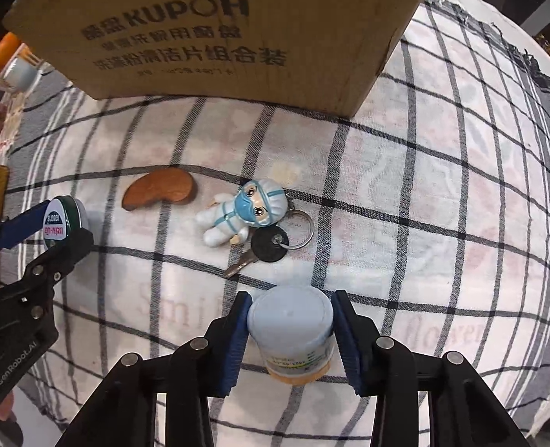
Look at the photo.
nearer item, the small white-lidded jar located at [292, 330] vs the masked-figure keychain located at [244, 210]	The small white-lidded jar
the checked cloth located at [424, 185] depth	14.4 cm
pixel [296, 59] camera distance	9.9 cm
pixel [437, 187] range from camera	14.4 cm
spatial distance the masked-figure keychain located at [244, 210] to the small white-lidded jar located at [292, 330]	6.2 cm
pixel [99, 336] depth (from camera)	14.2 cm
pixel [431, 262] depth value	13.9 cm
